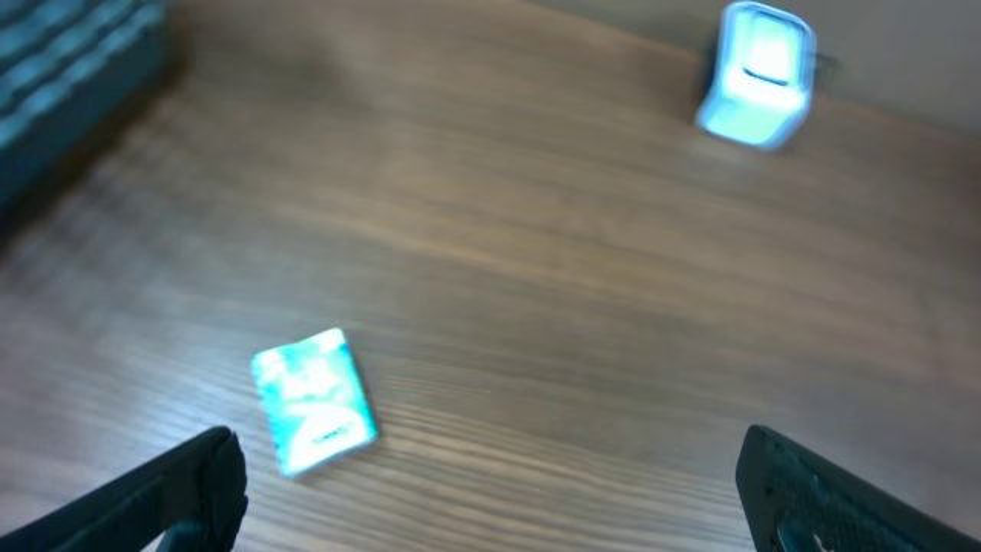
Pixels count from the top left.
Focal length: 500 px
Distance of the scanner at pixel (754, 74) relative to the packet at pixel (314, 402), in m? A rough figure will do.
0.50 m
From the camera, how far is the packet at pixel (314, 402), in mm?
296 mm
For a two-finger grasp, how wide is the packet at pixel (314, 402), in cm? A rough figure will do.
6 cm
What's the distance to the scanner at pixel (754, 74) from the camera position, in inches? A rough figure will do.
20 in
